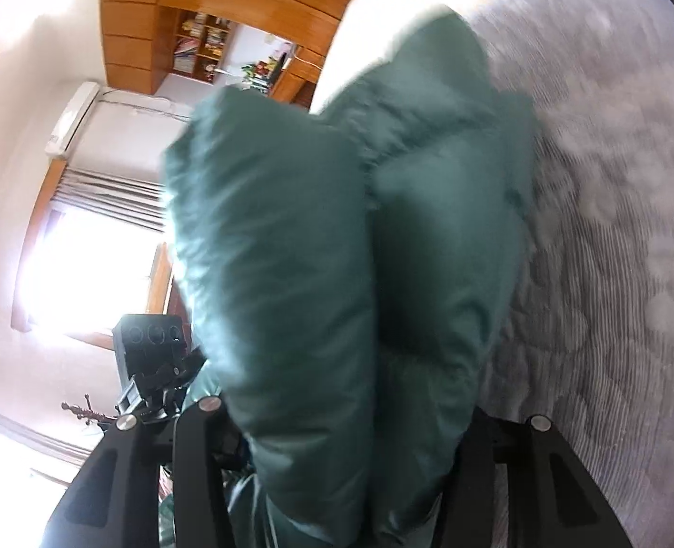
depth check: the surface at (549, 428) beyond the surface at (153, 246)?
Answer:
no
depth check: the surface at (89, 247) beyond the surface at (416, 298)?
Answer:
yes
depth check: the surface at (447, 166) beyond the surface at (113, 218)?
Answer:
no
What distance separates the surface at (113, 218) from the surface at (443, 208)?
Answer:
roughly 280.3 centimeters
